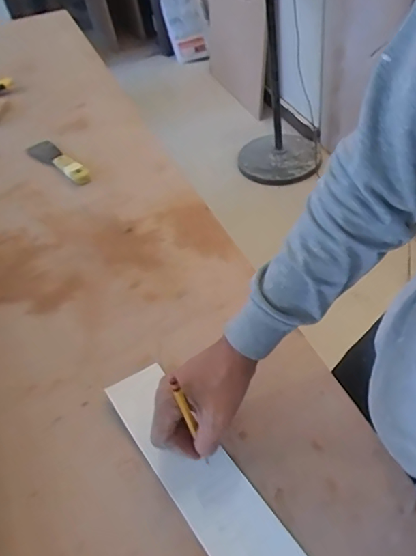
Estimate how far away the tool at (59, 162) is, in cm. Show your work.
Opposite edges: (32, 145), (90, 180)
Real span across the view ≈ 13.5 cm
Span in the image = √((90 - 32)² + (180 - 145)²) = 68 px
Focal length ≈ 470 px
Depth = focal length × real span / span in the image = 470 × 13.5 / 68 = 93.3 cm
